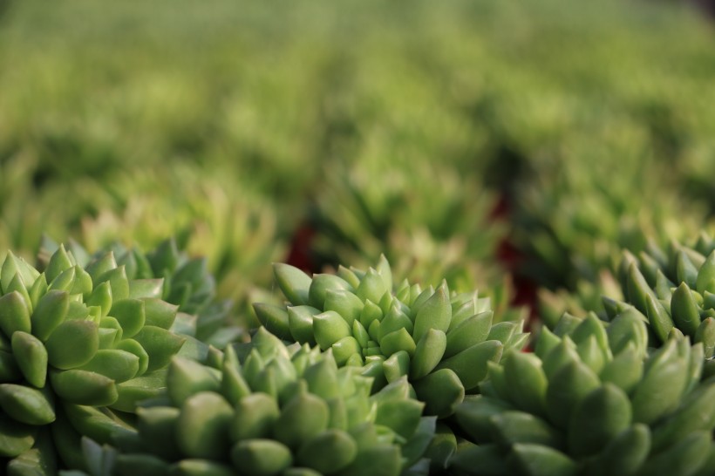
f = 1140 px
How long would a straight line from the green leaf located at [204, 426] to the succulent rosette located at [393, 329] be?
Approx. 0.080 metres.

How wide do my fingers need to spread to hold the green leaf located at [204, 426]?
Approx. 0.015 metres.

Please tell me the depth of the succulent rosette located at [393, 329] as seen from the camera.
Approx. 0.378 metres.

I'd like the real length of the succulent rosette located at [393, 329], please.
Approx. 0.088 metres.

